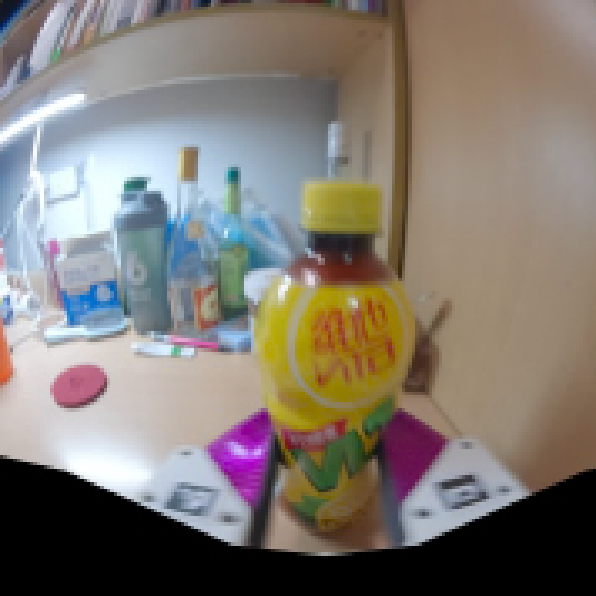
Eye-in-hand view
Prompt: Could you tell me how far apart the surface at x=507, y=212 and the surface at x=423, y=242 really are?
Response: around 0.131 metres

Prompt: depth check: the surface at x=115, y=467 vs the surface at x=423, y=242, which is farther
Response: the surface at x=423, y=242

Prompt: Hey, which is nearer the camera, the surface at x=205, y=390 or the surface at x=507, y=212?
Response: the surface at x=507, y=212

Prompt: Guess how far the surface at x=383, y=380 is from the lens.
Response: around 0.085 metres

